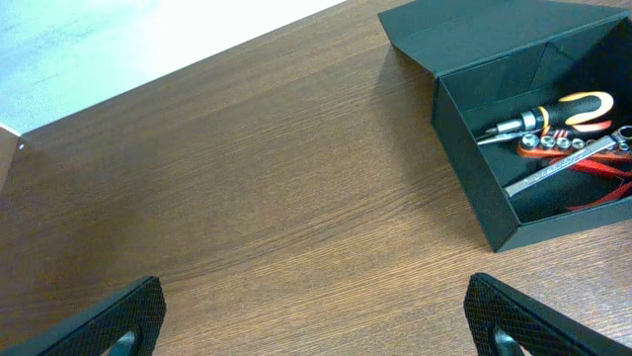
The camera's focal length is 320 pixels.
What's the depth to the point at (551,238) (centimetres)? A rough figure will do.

Close to 32 centimetres.

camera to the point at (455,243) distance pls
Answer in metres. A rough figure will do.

It's roughly 0.34 metres from the lens.

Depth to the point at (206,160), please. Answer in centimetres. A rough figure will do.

Somewhere near 48 centimetres.

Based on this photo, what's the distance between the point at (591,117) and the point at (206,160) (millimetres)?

approx 478 millimetres

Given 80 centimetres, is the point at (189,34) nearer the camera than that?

Yes.

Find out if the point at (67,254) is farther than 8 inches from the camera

Yes.

